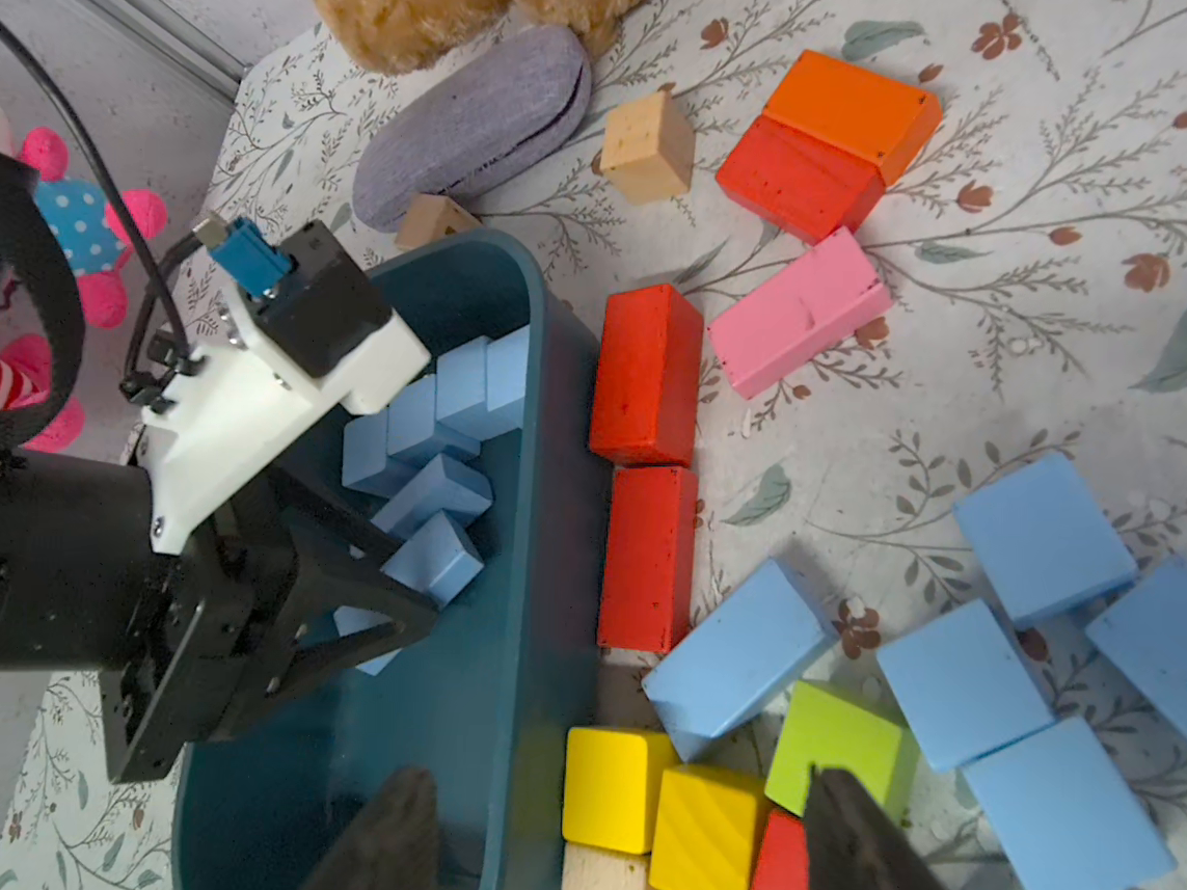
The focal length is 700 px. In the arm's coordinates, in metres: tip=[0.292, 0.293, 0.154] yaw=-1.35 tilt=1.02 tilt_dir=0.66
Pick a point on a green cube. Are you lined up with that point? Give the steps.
Green cube: at (833, 732)
Spot straight below the gripper: (901, 783)
Gap right in the image ≈ -0.009 m
Gap up in the image ≈ 0.012 m
Image right, in the arm's axes = (cos(yaw), sin(yaw)) = (cos(-1.35), sin(-1.35)) = (0.219, -0.976)
Image up, in the arm's axes = (-sin(yaw), cos(yaw)) = (0.976, 0.219)
Move = gap right · image right + gap up · image up = -0.009 · (0.219, -0.976) + 0.012 · (0.976, 0.219) = (0.010, 0.011) m
New position = tip + move = (0.292, 0.293) + (0.010, 0.011) = (0.302, 0.304) m
Distance to move = √(0.010² + 0.011²) = 0.015 m
Lined up (within 0.02 m)? 0.015 < 0.02, so yes
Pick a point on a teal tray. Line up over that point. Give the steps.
Teal tray: at (474, 706)
Spot straight below the gripper: (901, 783)
Gap right in the image ≈ -0.166 m
Gap up in the image ≈ 0.022 m
Image right, in the arm's axes = (cos(yaw), sin(yaw)) = (cos(-1.35), sin(-1.35)) = (0.219, -0.976)
Image up, in the arm's axes = (-sin(yaw), cos(yaw)) = (0.976, 0.219)
Move = gap right · image right + gap up · image up = -0.166 · (0.219, -0.976) + 0.022 · (0.976, 0.219) = (-0.015, 0.167) m
New position = tip + move = (0.292, 0.293) + (-0.015, 0.167) = (0.277, 0.460) m
Distance to move = √((-0.015)² + 0.167²) = 0.168 m
Lined up before moving (within 0.02 m)? 0.168 ≥ 0.02, so no
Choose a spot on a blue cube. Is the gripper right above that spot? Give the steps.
Blue cube: at (1055, 560)
Spot straight below the gripper: (901, 783)
Gap right in the image ≈ 0.051 m
Gap up in the image ≈ 0.048 m
Image right, in the arm's axes = (cos(yaw), sin(yaw)) = (cos(-1.35), sin(-1.35)) = (0.219, -0.976)
Image up, in the arm's axes = (-sin(yaw), cos(yaw)) = (0.976, 0.219)
Move = gap right · image right + gap up · image up = 0.051 · (0.219, -0.976) + 0.048 · (0.976, 0.219) = (0.058, -0.039) m
New position = tip + move = (0.292, 0.293) + (0.058, -0.039) = (0.350, 0.254) m
Distance to move = √(0.058² + (-0.039)²) = 0.070 m
Lined up (within 0.02 m)? 0.070 ≥ 0.02, so no
